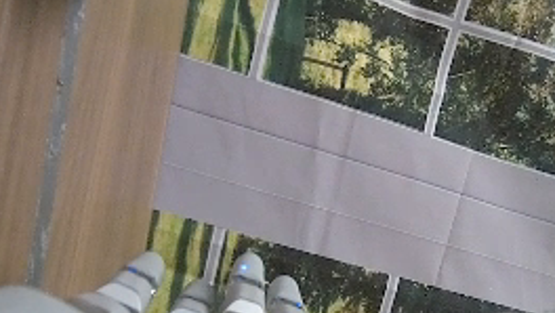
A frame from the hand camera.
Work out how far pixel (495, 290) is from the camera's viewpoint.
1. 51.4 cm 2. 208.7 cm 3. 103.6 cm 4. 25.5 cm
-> 1. 51.4 cm
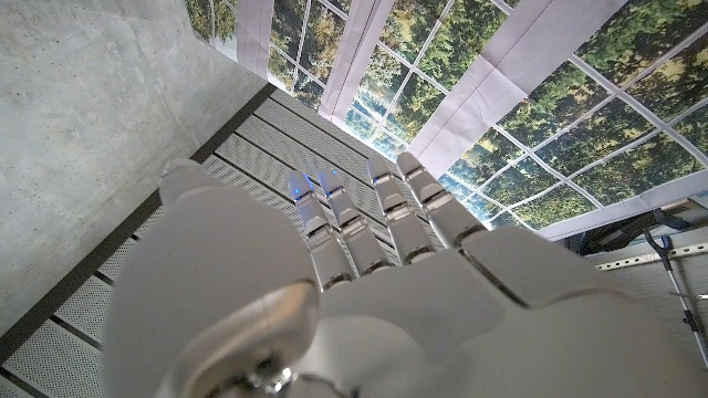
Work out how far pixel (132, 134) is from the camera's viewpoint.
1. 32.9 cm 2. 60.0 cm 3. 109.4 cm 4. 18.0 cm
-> 3. 109.4 cm
